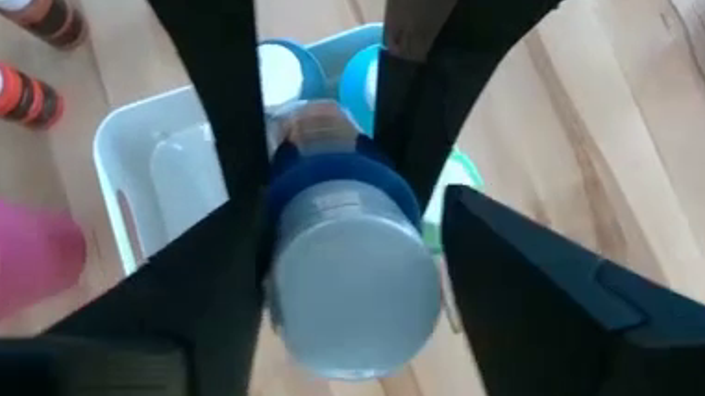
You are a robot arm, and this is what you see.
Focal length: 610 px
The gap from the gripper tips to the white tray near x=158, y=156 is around 0.330 m.
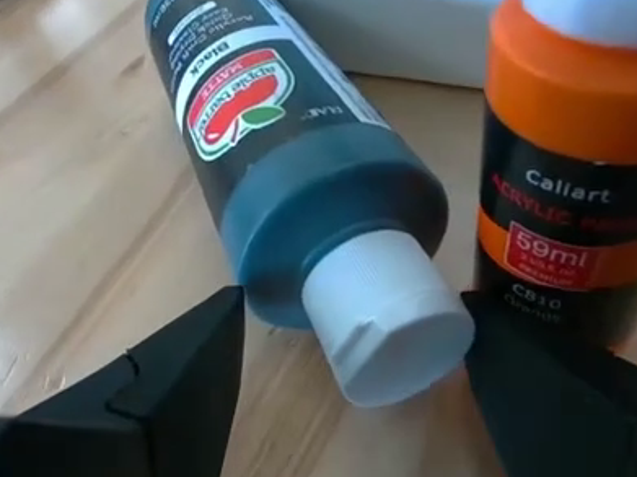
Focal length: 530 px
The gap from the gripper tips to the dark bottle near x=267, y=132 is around 0.040 m.
